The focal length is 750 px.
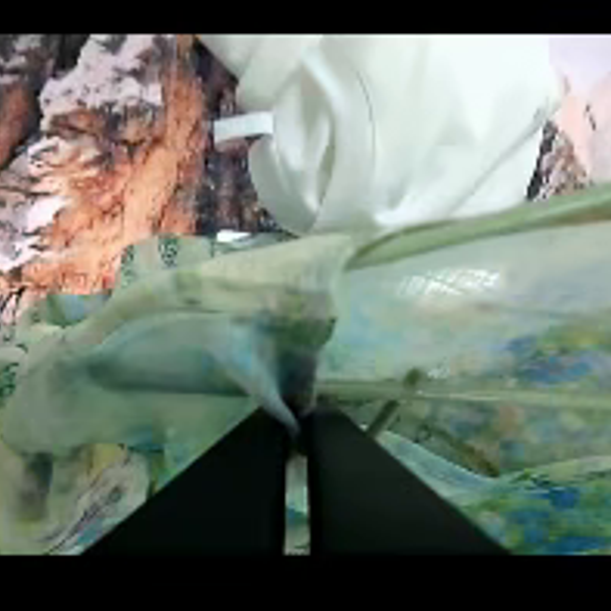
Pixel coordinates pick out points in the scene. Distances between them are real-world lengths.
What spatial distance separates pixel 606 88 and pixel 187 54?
34.4 centimetres

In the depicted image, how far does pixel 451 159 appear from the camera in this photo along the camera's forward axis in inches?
20.18

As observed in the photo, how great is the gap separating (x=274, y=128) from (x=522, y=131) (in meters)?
0.183

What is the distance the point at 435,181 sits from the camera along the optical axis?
51.0 cm

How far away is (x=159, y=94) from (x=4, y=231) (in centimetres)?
14.6

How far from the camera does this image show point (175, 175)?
20.02 inches

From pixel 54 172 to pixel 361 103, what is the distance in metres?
0.207

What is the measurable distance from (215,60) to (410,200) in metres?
0.178

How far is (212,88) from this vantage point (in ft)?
1.756

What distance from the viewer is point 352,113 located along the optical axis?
48.4 cm

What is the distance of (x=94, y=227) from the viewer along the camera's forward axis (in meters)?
0.485

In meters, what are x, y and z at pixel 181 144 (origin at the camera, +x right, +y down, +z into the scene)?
(-0.086, -0.113, 0.517)

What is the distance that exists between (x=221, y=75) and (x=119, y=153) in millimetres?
98

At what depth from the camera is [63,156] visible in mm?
495

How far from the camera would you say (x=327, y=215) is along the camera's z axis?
0.503 meters

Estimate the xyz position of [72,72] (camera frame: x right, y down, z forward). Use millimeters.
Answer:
(-162, -162, 513)

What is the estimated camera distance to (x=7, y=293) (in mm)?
461

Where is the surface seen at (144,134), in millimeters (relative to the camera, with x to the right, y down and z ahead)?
(-112, -118, 513)
